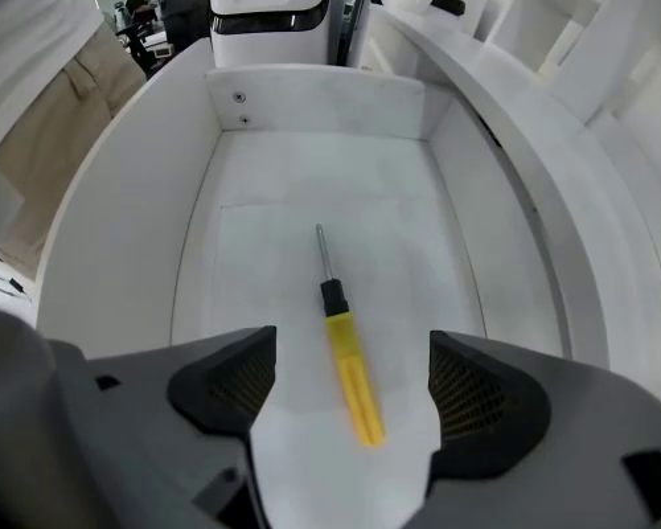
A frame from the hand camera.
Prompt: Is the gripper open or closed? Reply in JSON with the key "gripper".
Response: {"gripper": "open"}

Prompt: From the camera, how far is the spot at <317, 106>?
Response: 18.6 cm

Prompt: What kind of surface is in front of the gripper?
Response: A flat white surface with raised white sides

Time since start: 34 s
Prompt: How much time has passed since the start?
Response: 34 seconds

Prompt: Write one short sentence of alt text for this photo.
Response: A screwdriver with a yellow and black handle lies on a white surface in front of a gripper.

